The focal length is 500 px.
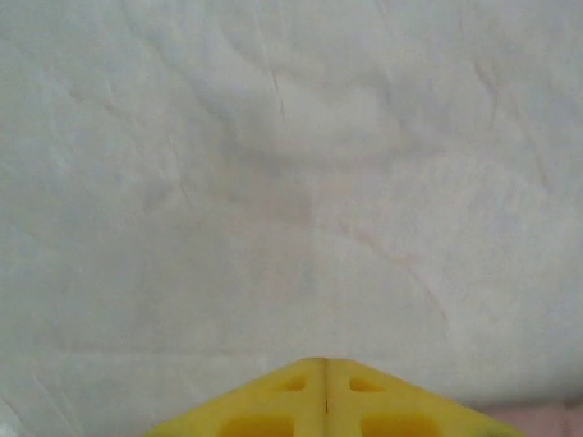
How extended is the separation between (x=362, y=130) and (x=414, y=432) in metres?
0.095

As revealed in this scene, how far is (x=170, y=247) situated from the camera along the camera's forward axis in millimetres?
147

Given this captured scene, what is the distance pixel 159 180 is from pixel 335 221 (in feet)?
0.172

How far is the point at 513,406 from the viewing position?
0.172 metres

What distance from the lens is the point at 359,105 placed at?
14.7 centimetres

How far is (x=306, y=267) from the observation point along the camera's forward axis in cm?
15.3

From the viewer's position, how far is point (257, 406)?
0.073 meters

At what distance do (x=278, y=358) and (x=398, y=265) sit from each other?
4.7cm

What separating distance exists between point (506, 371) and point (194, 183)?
0.121 meters

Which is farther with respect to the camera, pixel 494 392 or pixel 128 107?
pixel 494 392

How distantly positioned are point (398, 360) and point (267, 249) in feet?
0.187

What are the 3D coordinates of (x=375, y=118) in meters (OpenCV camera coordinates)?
(0.025, -0.030, 0.148)

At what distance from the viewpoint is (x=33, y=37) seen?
13.3 cm

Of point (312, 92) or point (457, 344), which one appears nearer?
point (312, 92)

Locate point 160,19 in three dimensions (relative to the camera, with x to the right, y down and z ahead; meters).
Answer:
(-0.035, -0.054, 0.136)

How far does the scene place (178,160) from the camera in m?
0.143

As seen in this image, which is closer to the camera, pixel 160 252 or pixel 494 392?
pixel 160 252

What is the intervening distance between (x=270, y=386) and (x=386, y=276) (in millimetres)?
85

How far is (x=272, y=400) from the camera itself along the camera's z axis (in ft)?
0.247

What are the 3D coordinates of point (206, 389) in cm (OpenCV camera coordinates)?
(-2.6, 5.2, 15.6)

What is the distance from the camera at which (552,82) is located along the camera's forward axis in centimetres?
15.3
